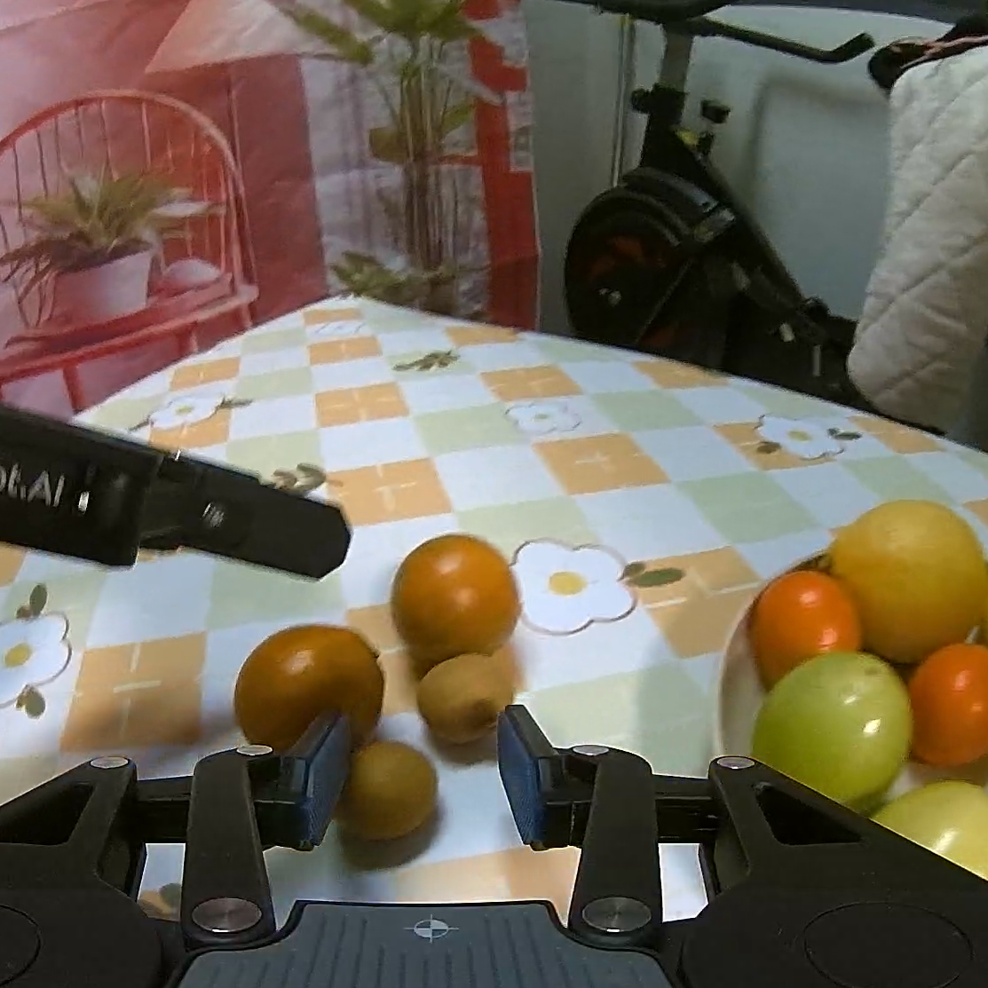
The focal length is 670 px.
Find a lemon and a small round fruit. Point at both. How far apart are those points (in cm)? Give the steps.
Lemon: at (909, 564), depth ≈ 16.9 cm
Small round fruit: at (308, 672), depth ≈ 17.2 cm
Difference in the image plane ≈ 18.5 cm
Depth difference = 17.2 - 16.9 = 0.3 cm
Straight-line distance = √(difference in the image plane² + depth difference²) = √(18.5² + 0.3²) = 18.5 cm
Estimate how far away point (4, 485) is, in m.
0.080
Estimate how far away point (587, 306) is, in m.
1.334
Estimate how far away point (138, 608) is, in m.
0.262
